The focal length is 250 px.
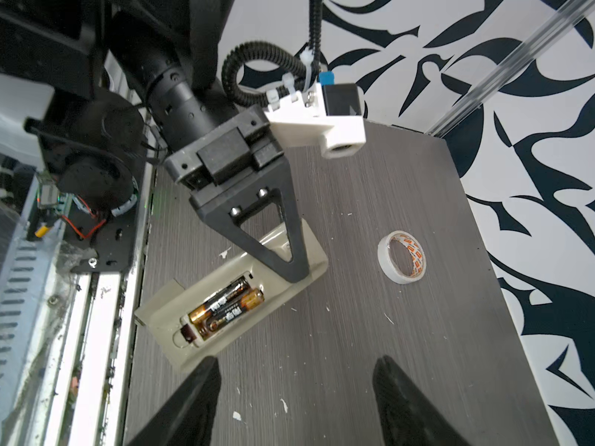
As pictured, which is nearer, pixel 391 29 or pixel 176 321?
pixel 176 321

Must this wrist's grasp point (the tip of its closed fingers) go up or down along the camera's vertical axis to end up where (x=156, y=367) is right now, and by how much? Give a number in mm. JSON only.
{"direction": "down", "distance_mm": 107}

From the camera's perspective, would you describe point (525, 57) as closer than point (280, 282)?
No

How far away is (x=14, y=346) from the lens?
255 mm

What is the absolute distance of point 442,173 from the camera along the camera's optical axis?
2.142 ft

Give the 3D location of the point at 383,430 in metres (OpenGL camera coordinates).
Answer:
(0.030, -0.067, -0.085)

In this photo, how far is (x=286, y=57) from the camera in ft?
0.583

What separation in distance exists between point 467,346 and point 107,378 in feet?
1.858

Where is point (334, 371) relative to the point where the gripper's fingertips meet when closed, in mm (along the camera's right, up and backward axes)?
(54, -152, -268)

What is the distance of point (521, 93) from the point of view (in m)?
0.580

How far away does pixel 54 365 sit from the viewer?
261 mm

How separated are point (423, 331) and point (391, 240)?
0.161m

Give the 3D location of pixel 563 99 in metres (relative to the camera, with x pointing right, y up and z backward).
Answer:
(0.545, 0.237, -0.514)

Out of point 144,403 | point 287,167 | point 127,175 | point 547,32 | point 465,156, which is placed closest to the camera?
point 287,167

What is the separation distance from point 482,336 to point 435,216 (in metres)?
0.243

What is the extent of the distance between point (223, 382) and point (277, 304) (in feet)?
0.364

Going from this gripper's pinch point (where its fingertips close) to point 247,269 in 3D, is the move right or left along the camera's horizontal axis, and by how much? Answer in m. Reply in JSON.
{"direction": "left", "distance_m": 0.036}

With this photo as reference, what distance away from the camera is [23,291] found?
0.273m

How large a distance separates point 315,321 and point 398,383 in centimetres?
32.1

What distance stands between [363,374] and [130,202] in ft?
1.318

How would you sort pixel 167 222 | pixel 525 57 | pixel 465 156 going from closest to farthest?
1. pixel 167 222
2. pixel 525 57
3. pixel 465 156

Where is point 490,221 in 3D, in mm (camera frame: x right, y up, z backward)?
(480, 3, -620)

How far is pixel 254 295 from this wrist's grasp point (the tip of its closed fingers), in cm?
8.8

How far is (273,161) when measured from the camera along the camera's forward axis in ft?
0.541

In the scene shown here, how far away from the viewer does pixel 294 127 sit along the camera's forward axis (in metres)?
0.185

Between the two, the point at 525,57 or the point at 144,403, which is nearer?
the point at 144,403

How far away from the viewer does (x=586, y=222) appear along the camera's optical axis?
473 millimetres
